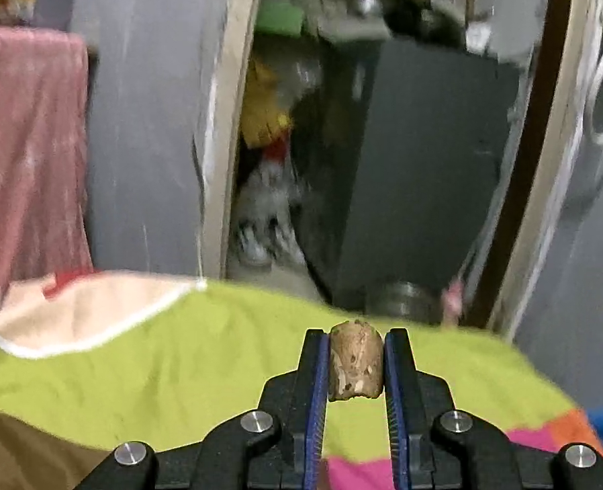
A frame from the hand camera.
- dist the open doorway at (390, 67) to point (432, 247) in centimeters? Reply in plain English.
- Around 55.6 cm.
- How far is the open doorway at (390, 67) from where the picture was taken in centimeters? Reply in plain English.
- Roughly 97.6 cm.
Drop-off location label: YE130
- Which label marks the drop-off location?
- The drop-off location is labelled YE130.
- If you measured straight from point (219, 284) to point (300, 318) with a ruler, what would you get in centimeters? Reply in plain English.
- About 9.3 cm, straight-line.
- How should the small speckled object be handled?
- Grip it gently by its sides
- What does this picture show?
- A gripper holds a small, brownish, speckled object above a colourful cloth, with a doorway into a cluttered space behind it.
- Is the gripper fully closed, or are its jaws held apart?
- Partly open, gripping an object
